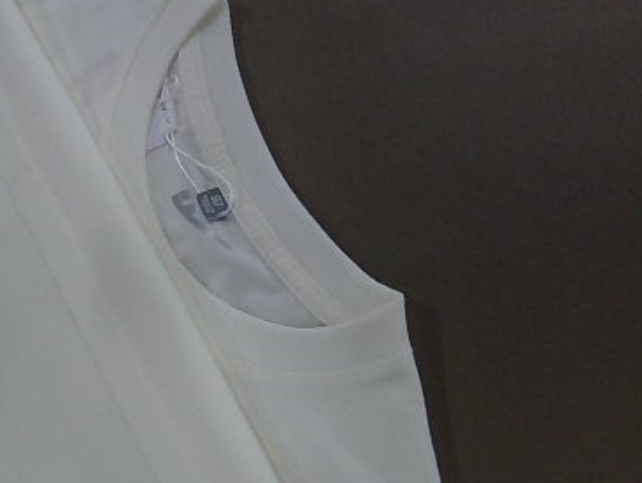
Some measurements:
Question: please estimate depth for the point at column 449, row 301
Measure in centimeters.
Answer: It's 34.2 centimeters away.

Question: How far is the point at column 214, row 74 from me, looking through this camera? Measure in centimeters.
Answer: Roughly 37.6 centimeters from the viewpoint.

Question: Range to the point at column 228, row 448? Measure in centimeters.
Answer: It's 34.9 centimeters away.

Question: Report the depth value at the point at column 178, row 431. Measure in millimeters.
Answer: The depth is 355 millimeters.

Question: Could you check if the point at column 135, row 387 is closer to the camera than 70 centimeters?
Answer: Yes.

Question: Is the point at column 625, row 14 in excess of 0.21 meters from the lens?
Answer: Yes.

